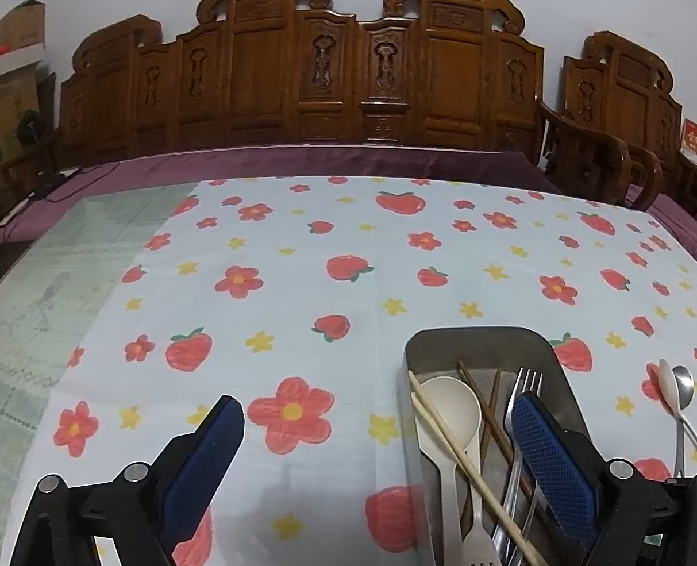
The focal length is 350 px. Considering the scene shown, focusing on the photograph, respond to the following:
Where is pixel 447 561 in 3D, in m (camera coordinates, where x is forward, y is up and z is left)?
(0.155, -0.165, -0.055)

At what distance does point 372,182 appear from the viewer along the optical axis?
617 millimetres

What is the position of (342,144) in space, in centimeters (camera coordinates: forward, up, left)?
(115.1, 47.6, 2.6)

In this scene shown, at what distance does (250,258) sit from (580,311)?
1.339 feet

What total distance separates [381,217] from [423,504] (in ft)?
1.33

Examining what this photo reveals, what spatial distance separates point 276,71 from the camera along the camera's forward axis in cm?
109.8

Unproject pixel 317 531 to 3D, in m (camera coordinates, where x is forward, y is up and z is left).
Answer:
(0.191, -0.162, 0.024)

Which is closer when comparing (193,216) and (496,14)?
(193,216)

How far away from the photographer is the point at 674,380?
0.23 m

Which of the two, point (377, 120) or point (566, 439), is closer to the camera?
point (566, 439)

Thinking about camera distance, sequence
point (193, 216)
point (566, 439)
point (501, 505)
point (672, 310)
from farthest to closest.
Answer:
point (193, 216), point (672, 310), point (501, 505), point (566, 439)

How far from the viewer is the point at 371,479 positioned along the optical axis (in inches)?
8.70

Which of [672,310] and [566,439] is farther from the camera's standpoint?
[672,310]

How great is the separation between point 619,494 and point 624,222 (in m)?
0.74

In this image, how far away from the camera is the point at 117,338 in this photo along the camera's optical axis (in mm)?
323

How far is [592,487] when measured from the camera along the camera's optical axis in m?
0.06

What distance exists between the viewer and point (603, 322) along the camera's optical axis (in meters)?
0.34

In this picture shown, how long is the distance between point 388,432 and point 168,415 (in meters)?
0.18

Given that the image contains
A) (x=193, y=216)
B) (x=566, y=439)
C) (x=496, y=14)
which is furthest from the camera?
(x=496, y=14)

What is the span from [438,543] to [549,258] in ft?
1.33

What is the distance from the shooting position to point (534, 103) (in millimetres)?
1071

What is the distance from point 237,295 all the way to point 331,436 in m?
0.20

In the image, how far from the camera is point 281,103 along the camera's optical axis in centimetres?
114.5
